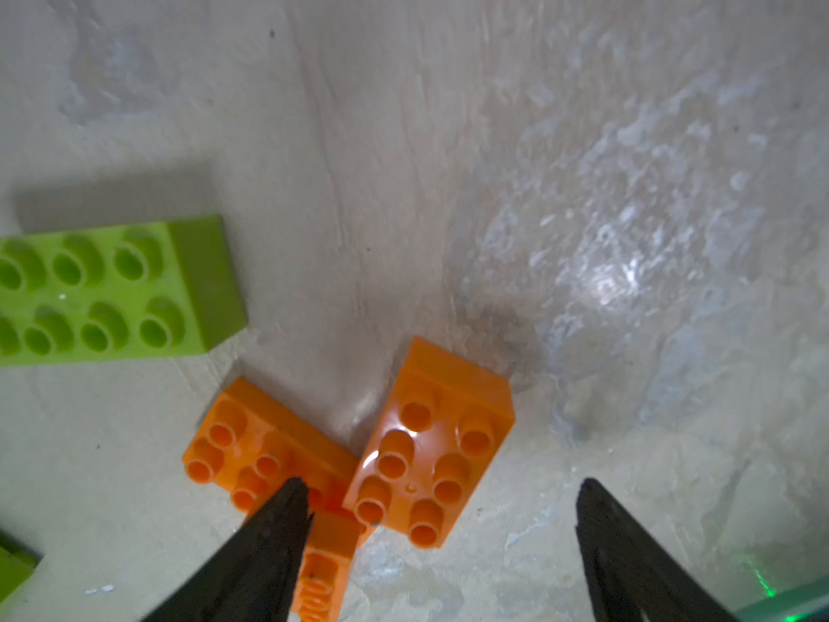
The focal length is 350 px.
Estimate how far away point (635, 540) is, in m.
0.07
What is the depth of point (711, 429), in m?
0.11
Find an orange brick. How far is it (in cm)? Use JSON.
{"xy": [253, 448], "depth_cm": 11.1}
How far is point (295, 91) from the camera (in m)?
0.09
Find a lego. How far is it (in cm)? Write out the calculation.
Location: (108, 292)
Edge pixels: (90, 229), (104, 359)
Size in pixels = √((104 − 90)² + (359 − 229)²) = 131 px
Real size ≈ 3.0 cm
Distance from the camera = focal length × real size / size in pixels = 350 × 3.0 / 131 = 8.0 cm
